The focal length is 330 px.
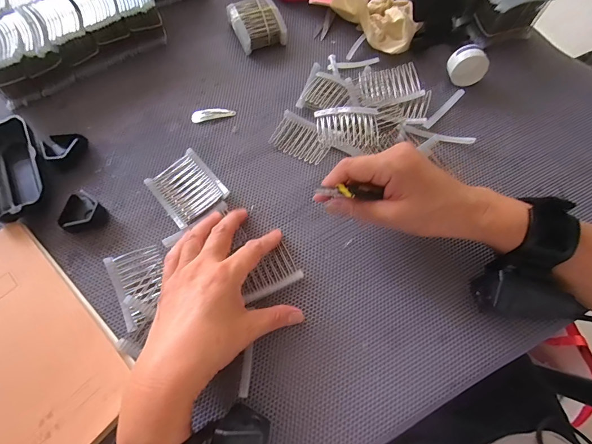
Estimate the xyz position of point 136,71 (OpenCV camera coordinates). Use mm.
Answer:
(-194, -183, 407)

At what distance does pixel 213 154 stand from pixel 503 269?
0.28 m

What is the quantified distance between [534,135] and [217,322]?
42.6 centimetres

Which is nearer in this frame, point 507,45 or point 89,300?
point 89,300

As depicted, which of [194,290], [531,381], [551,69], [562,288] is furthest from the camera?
[531,381]

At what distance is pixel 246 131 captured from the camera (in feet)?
1.18

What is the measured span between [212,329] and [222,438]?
6.4 centimetres

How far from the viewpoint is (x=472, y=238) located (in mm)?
254

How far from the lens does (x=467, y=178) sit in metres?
0.50

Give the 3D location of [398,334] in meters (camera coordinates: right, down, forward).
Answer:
(0.093, 0.101, 0.302)

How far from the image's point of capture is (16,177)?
1.113 ft

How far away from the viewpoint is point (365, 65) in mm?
383

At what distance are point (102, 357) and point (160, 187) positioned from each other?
0.508ft

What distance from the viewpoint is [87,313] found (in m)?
0.27

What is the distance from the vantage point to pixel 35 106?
1.243ft

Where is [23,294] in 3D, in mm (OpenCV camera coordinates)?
(-230, 61, 283)

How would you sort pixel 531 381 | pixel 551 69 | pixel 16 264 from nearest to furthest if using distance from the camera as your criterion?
1. pixel 16 264
2. pixel 551 69
3. pixel 531 381

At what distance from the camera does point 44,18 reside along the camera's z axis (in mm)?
355

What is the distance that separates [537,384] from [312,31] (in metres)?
0.54

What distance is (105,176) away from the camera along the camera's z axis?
0.34m

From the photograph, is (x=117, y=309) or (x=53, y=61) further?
(x=53, y=61)

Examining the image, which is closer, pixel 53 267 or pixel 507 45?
pixel 53 267

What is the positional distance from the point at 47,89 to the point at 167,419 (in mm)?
382
